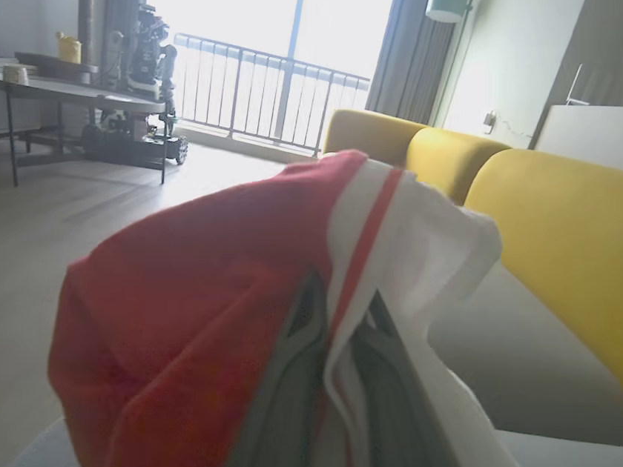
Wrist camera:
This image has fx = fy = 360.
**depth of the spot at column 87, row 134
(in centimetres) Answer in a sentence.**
The distance between the lens and the spot at column 87, row 134 is 256 centimeters.

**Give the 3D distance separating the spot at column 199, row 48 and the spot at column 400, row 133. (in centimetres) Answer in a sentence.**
The 3D distance between the spot at column 199, row 48 and the spot at column 400, row 133 comes to 226 centimeters.

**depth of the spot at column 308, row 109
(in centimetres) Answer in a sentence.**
The spot at column 308, row 109 has a depth from the camera of 375 centimeters.

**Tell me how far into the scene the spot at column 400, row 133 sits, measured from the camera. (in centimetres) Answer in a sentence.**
In camera coordinates, the spot at column 400, row 133 has a depth of 264 centimeters.

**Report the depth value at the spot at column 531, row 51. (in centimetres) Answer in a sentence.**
The distance from the camera to the spot at column 531, row 51 is 179 centimeters.

